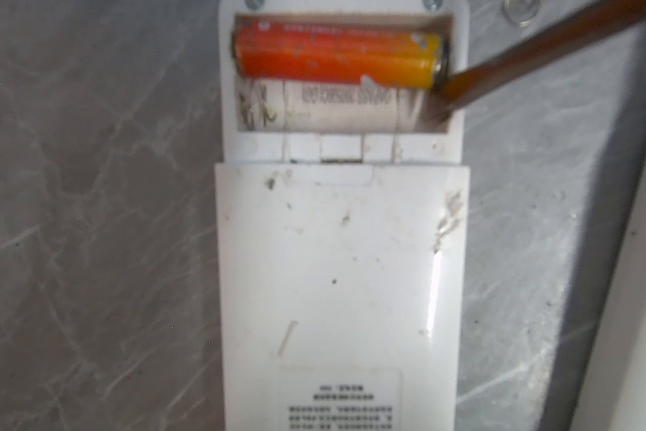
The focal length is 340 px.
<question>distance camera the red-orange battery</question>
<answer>around 7.1 centimetres</answer>
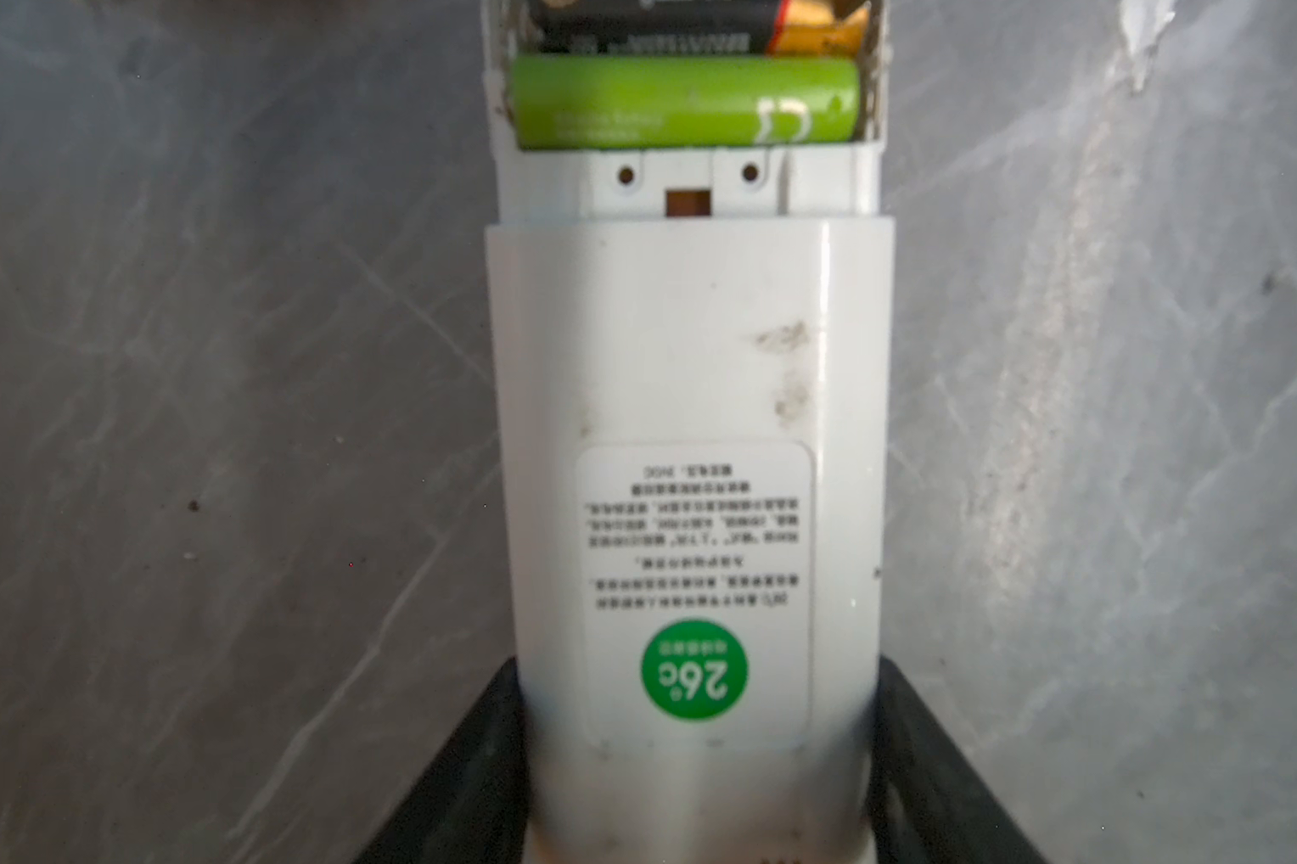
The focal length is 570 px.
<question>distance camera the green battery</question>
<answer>around 7.0 centimetres</answer>
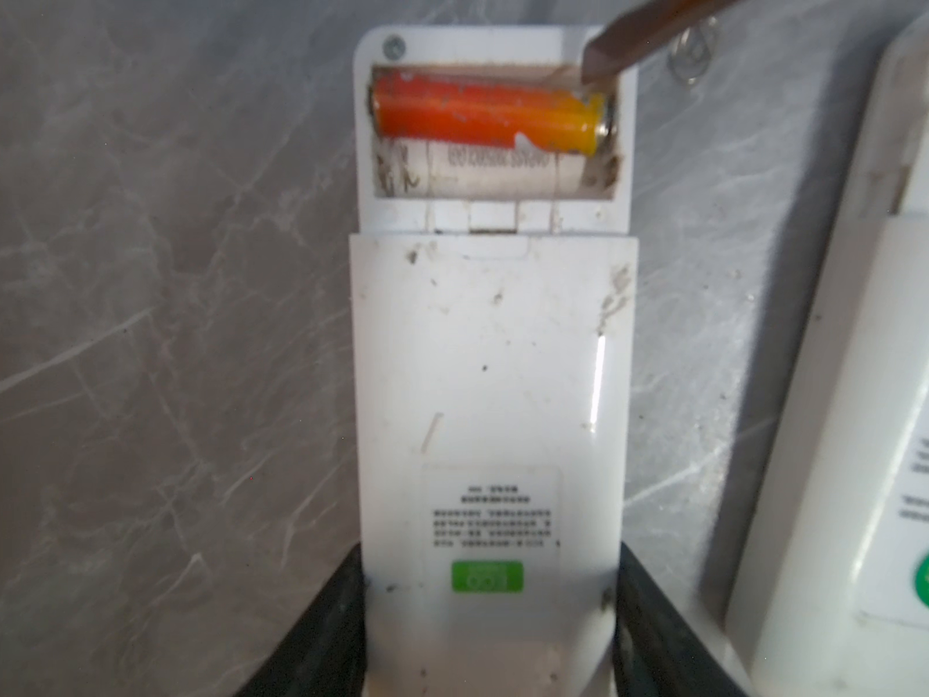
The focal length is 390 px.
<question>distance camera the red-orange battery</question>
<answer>around 7.2 centimetres</answer>
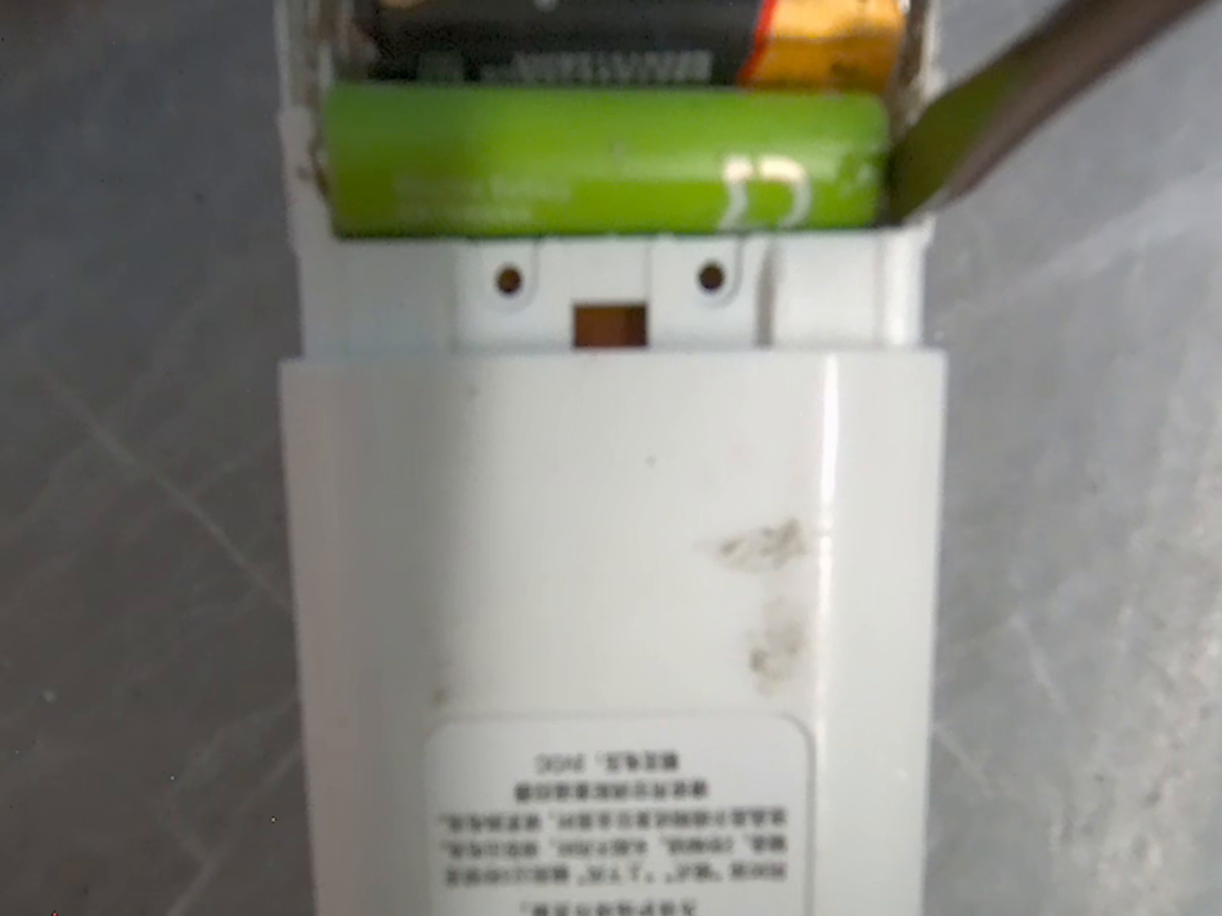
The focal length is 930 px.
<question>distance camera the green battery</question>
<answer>around 7.1 centimetres</answer>
